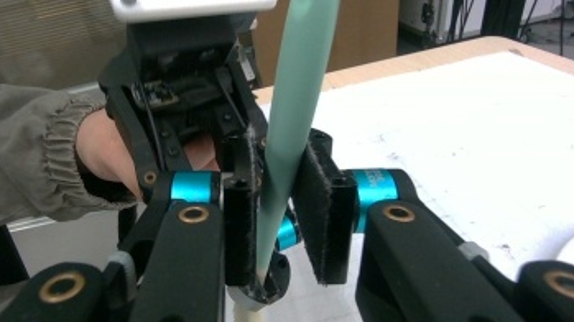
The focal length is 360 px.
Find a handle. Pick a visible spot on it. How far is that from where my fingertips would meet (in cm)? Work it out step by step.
Where the fingertips would meet: pixel (265, 171), depth ≈ 11.2 cm
Handle: pixel (305, 53), depth ≈ 8.1 cm
Ahead = object depth − fingertip depth = 8.1 − 11.2 = -3.1 cm
Right of the fingertips ≈ 0.7 cm
Down from the fingertips ≈ -2.9 cm
Distance = √(ahead² + right² + down²) = √((-3.1)² + 0.7² + (-2.9)²) = 4.3 cm
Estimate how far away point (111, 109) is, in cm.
17.9
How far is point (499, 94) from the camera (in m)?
0.421
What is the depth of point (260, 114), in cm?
18.3
